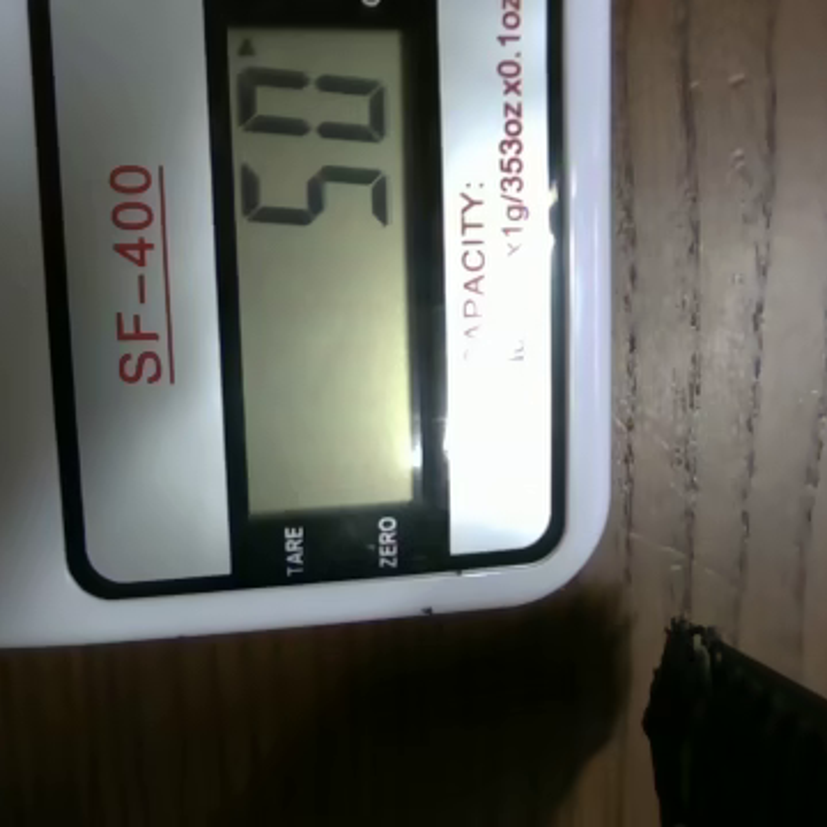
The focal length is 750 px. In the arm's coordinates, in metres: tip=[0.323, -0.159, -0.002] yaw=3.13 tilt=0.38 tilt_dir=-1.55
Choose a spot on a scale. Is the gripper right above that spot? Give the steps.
Scale: at (116, 341)
Spot straight below the gripper: (301, 656)
Error right in the image ≈ -0.019 m
Error up in the image ≈ 0.043 m
Image right, in the arm's axes = (cos(yaw), sin(yaw)) = (cos(3.13), sin(3.13)) = (-1.000, 0.012)
Image up, in the arm's axes = (-sin(yaw), cos(yaw)) = (-0.012, -1.000)
Move = error right × image right + error up × image up = -0.019 × (-1.000, 0.012) + 0.043 × (-0.012, -1.000) = (0.018, -0.043) m
Target = tip + move = (0.323, -0.159) + (0.018, -0.043) = (0.341, -0.202) m
Distance to move = √(0.018² + (-0.043)²) = 0.047 m
Lined up (within 0.02 m)? 0.047 ≥ 0.02, so no
